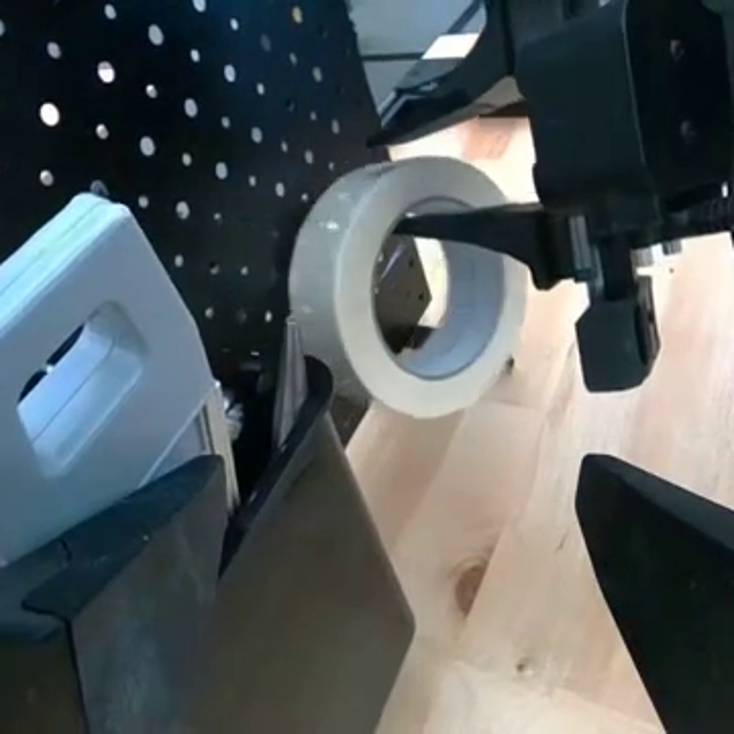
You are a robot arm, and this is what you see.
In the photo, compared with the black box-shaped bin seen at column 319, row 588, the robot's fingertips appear higher.
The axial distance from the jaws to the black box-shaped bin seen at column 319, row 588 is 47 millimetres.
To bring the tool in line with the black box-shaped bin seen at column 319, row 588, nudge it left.
